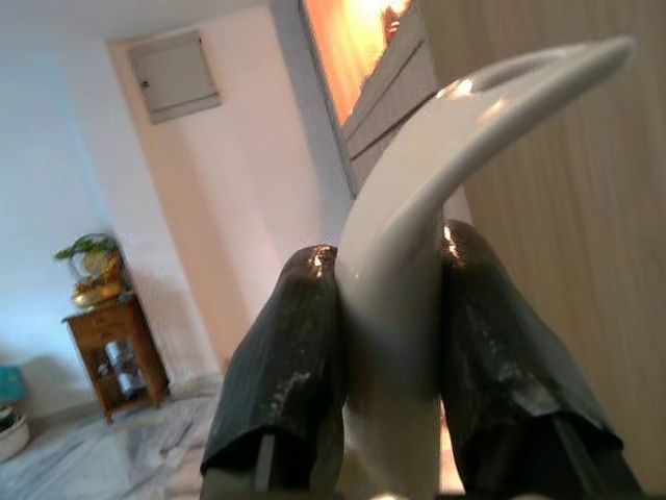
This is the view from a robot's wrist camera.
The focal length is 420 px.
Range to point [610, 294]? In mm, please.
About 768 millimetres.
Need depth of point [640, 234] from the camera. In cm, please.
About 75.3 centimetres.
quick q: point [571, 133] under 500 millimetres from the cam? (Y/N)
N.
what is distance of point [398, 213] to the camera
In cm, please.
About 6.5 centimetres.
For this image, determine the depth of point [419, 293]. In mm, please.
About 67 millimetres.
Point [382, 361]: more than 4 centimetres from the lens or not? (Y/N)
Y.
